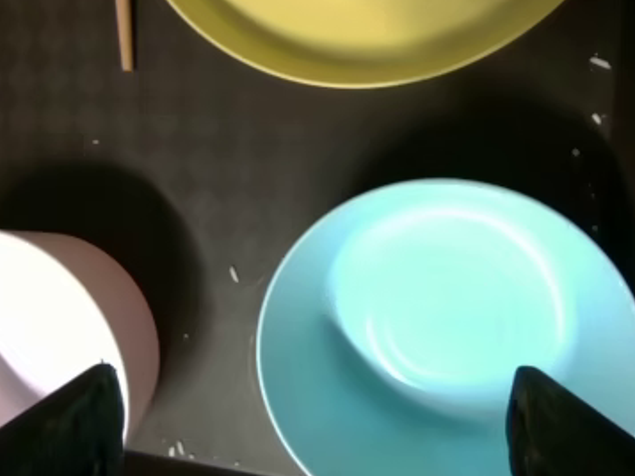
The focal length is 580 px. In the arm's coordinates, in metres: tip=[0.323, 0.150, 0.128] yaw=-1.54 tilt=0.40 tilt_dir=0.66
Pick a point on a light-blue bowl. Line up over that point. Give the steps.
Light-blue bowl: pixel (445, 286)
Where the gripper would land: (392, 260)
Error right in the image ≈ 0.020 m
Error up in the image ≈ -0.010 m
Image right, in the arm's axes = (cos(yaw), sin(yaw)) = (cos(-1.54), sin(-1.54)) = (0.031, -1.000)
Image up, in the arm's axes = (-sin(yaw), cos(yaw)) = (1.000, 0.031)
Move = error right * image right + error up * image up = 0.020 * (0.031, -1.000) + (-0.010) * (1.000, 0.031) = (-0.009, -0.020) m
New position = tip + move = (0.323, 0.150) + (-0.009, -0.020) = (0.314, 0.130) m
Distance to move = sqrt((-0.009)^2 + (-0.020)^2) = 0.022 m
Already lined up (within 0.02 m)? 0.022 >= 0.02, so no
